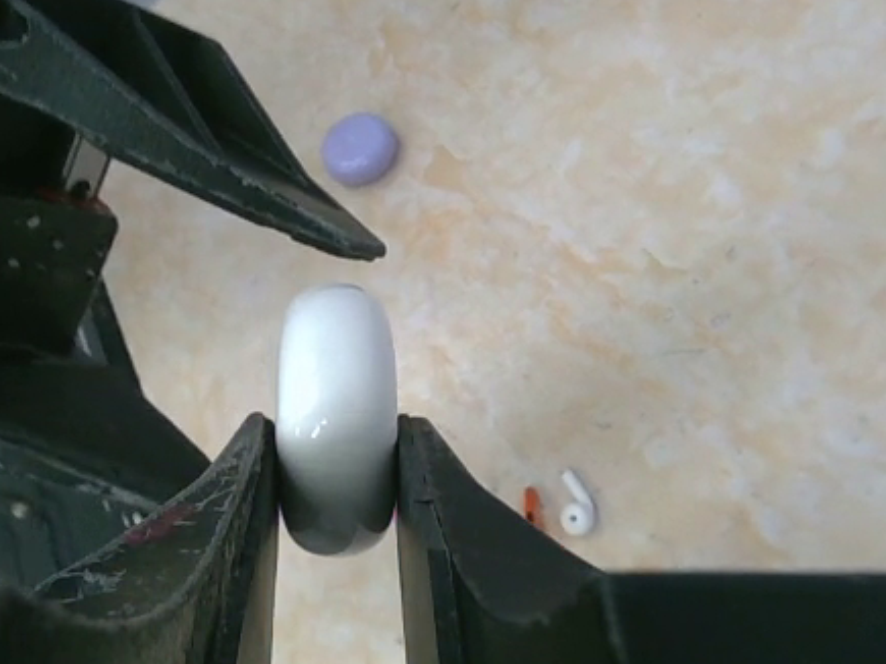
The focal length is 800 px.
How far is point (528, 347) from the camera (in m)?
0.439
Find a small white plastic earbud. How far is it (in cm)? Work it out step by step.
Position in the image: (335, 418)
Edge pixels: (336, 286), (336, 555)
Span in pixels = 555 - 286 = 269 px
Real span ~ 4.5 cm
Depth = focal length * real span / span in pixels = 800 * 4.5 / 269 = 13.4 cm
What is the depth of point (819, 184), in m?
0.415
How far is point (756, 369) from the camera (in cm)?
39.1
